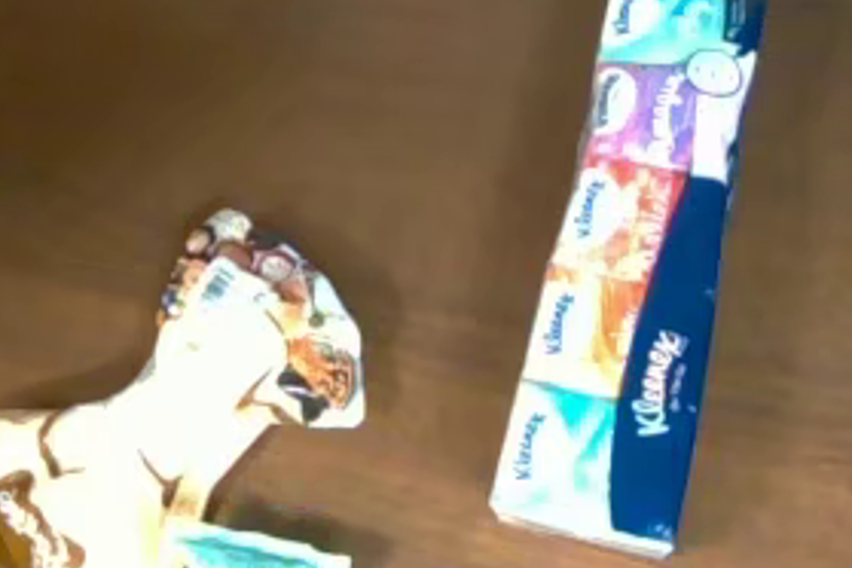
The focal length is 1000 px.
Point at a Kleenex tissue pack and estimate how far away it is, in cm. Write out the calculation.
Pixel: (593, 468)
Endpoints: (557, 245), (716, 277)
Size in the image = sqrt((716 - 557)^2 + (277 - 245)^2) = 162 px
Real size: about 6.9 cm
Depth = focal length * real size / size in the image = 1000 * 6.9 / 162 = 42.6 cm
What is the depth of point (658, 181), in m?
0.44
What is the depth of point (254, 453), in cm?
48.3
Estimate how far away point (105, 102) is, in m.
0.60
